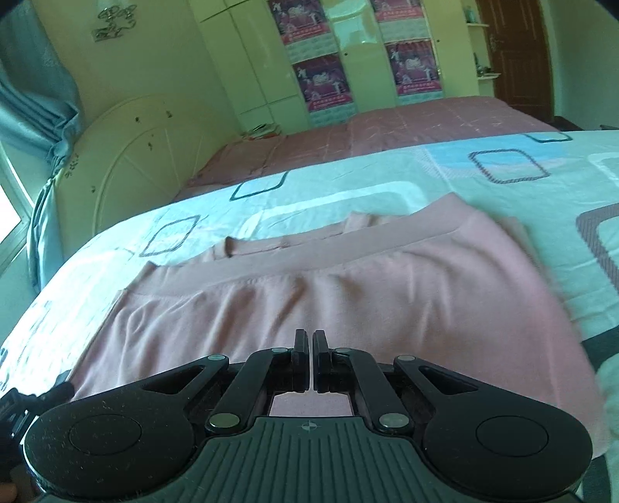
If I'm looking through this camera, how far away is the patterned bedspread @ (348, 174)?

1.4 ft.

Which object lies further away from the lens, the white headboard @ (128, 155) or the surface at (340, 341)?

The white headboard @ (128, 155).

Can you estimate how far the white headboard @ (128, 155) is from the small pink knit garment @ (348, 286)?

4.4 ft.

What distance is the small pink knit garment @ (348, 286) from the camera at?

0.8 ft.

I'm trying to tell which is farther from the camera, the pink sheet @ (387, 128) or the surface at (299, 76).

The surface at (299, 76).

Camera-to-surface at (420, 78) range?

6.0 ft.

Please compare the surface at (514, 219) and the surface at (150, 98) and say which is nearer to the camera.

The surface at (514, 219).

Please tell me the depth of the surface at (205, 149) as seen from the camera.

5.7 ft.

